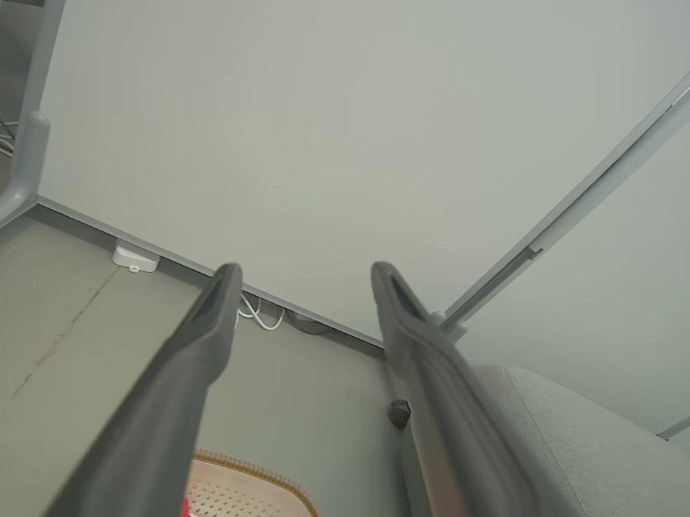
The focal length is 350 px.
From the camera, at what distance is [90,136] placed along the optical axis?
1.933 ft

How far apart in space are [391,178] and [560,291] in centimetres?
55.2

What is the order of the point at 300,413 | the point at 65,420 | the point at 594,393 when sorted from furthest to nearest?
the point at 594,393 > the point at 300,413 > the point at 65,420

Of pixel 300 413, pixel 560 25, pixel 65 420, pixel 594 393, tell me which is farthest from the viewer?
pixel 594 393

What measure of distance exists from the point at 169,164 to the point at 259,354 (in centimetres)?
44.5

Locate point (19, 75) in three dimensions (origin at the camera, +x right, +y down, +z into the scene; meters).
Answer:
(-1.092, -0.616, 1.037)

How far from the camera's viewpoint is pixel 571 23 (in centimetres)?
57.5

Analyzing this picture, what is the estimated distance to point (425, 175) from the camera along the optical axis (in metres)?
0.703

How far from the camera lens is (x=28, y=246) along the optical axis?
24.73 inches

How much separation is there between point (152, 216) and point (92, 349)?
0.275m

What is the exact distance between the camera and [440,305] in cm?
90.5

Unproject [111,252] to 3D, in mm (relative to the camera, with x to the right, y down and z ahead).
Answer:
(-521, -13, 740)

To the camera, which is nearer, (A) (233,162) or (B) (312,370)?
(A) (233,162)

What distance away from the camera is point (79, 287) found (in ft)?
2.081

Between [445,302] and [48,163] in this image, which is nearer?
[48,163]

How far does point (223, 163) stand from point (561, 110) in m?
0.636

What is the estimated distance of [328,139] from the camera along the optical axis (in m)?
0.642

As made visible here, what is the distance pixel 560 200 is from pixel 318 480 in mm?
744

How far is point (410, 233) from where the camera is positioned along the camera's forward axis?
30.50 inches

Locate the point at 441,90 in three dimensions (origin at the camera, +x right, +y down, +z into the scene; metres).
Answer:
(0.170, -0.296, 0.617)

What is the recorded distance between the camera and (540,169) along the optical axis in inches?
28.42

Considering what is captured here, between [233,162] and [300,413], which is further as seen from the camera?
[300,413]

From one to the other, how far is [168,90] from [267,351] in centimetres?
56.8
